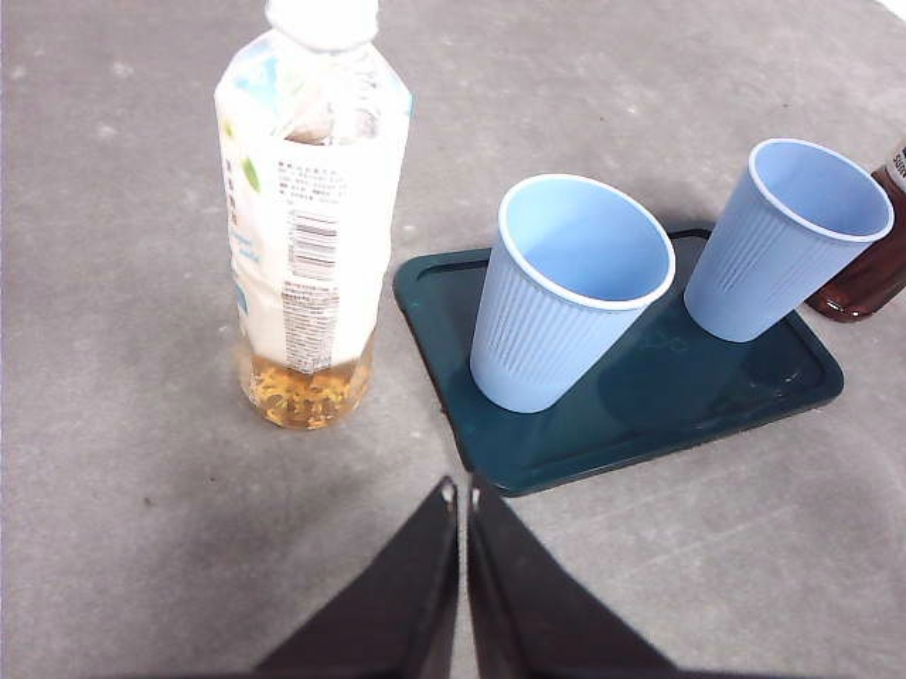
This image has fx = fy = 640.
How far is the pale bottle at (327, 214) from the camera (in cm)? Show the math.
True span ~ 5.4 cm
Edge pixels: (227, 214), (392, 214)
Span in the image = 392 - 227 = 165 px
Distance = focal length * true span / span in the image = 640 * 5.4 / 165 = 20.9 cm
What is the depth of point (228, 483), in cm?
29.8
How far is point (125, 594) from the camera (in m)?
0.26
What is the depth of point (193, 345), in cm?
33.7
